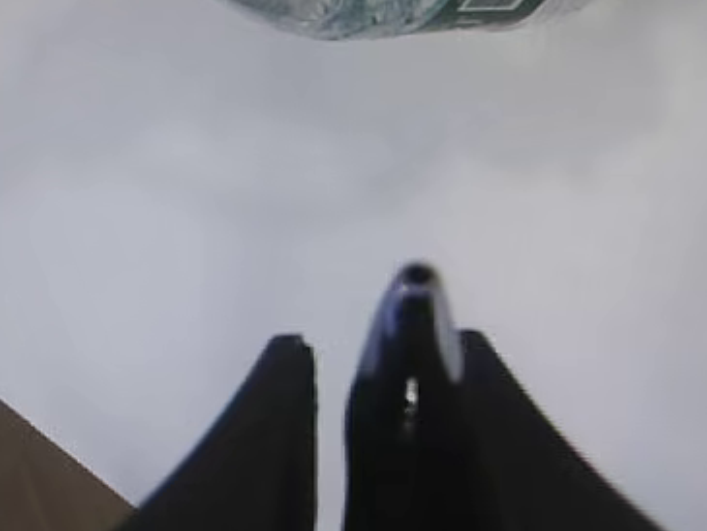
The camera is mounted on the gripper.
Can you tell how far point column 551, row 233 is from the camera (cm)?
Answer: Roughly 33.9 cm
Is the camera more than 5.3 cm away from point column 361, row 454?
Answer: Yes
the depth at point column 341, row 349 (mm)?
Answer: Roughly 421 mm
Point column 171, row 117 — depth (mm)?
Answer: Roughly 467 mm
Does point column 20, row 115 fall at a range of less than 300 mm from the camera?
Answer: No
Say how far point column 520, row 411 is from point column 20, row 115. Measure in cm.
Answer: Roughly 51.9 cm
